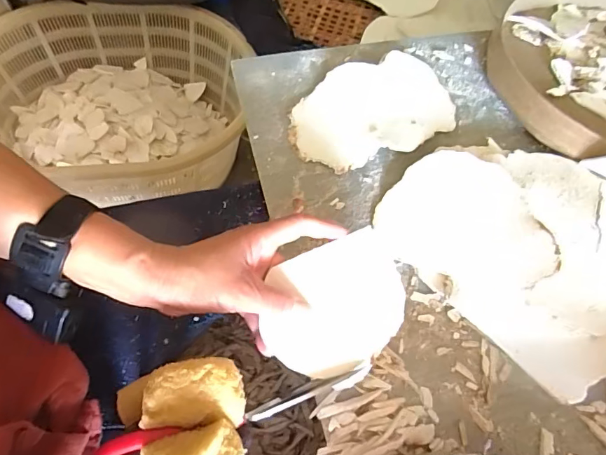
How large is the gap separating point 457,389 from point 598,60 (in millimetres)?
421

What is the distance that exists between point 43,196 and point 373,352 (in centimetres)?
25.9

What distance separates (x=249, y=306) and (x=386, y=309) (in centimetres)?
11.0

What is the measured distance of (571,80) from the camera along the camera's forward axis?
1.654 feet

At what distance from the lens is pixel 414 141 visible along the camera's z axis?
44.9cm

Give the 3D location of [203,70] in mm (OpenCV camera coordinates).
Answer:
(-246, -388, 1050)

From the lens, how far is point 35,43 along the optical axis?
0.937 m

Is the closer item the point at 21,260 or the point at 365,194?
the point at 21,260

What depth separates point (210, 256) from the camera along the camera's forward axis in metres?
0.301

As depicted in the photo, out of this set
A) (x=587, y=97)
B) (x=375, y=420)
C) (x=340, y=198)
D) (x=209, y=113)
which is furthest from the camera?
(x=209, y=113)

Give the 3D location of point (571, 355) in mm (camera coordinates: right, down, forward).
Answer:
(211, 100, 360)

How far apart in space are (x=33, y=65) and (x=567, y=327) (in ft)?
3.641

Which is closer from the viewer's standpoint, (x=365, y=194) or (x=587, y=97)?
(x=365, y=194)

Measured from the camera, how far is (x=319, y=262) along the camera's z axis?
1.132 ft

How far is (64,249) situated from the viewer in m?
0.280

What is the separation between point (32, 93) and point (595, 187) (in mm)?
1098

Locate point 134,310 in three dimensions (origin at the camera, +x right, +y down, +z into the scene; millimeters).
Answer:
(-154, 75, 396)

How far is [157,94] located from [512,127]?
2.689 ft

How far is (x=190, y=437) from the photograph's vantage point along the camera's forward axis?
0.816 feet

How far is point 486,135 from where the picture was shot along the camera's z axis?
485mm

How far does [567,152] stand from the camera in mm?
458

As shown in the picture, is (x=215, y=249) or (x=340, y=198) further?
(x=340, y=198)

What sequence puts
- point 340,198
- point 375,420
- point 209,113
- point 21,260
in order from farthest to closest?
point 209,113 > point 340,198 > point 375,420 > point 21,260
